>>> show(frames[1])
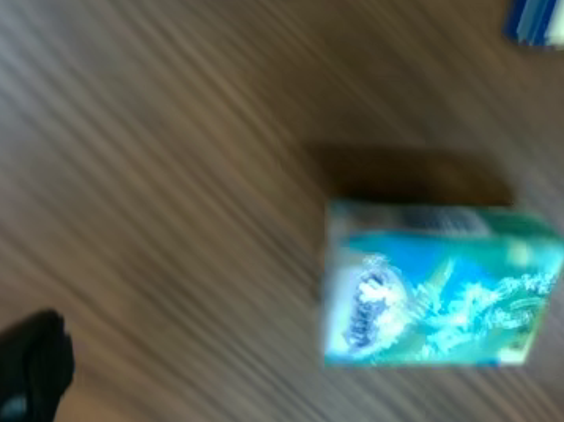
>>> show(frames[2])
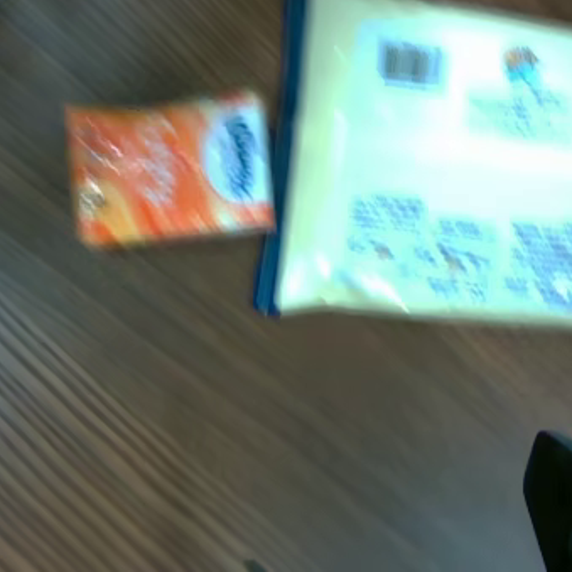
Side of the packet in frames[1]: right.
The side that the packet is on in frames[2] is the left.
